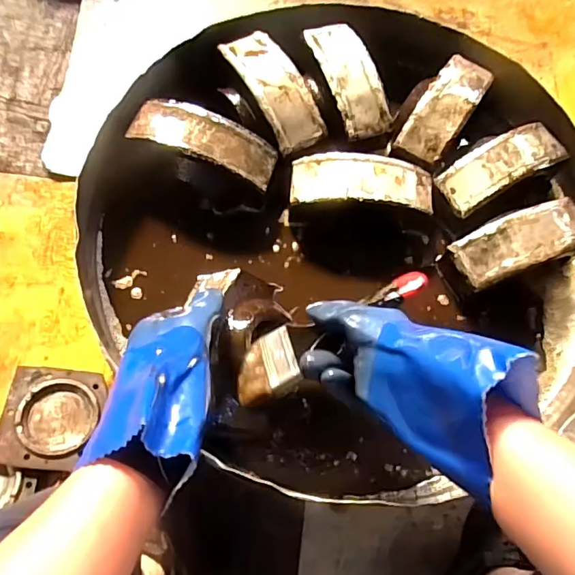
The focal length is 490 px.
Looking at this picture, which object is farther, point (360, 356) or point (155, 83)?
point (155, 83)

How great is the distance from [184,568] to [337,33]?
0.780m

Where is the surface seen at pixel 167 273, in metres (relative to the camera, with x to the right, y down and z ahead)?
(-0.138, -0.016, 0.563)

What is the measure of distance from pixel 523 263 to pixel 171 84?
1.468ft

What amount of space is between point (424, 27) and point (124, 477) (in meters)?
0.635

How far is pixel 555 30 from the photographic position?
1250mm

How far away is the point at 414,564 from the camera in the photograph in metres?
0.757

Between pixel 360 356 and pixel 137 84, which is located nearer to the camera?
pixel 360 356

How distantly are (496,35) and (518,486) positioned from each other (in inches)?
49.78

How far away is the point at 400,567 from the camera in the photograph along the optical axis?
29.78 inches

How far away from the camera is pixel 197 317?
43.2 cm

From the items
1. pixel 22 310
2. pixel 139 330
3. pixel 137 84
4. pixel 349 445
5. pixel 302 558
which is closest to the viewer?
pixel 139 330

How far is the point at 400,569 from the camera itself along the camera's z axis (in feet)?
2.483

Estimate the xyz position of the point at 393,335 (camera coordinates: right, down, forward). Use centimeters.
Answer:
(8.2, 3.7, 38.1)

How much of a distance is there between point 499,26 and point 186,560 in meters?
1.377

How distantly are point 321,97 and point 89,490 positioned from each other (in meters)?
0.494

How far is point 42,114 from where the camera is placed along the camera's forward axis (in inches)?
42.32

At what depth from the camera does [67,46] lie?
45.29 inches

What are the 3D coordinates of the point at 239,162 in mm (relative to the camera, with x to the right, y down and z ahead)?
(-54, -140, 550)

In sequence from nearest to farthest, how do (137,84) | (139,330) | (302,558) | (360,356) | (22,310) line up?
(360,356) → (139,330) → (137,84) → (302,558) → (22,310)

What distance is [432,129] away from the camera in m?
0.584

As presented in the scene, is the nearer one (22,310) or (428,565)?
(428,565)

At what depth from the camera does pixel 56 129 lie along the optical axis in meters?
1.047
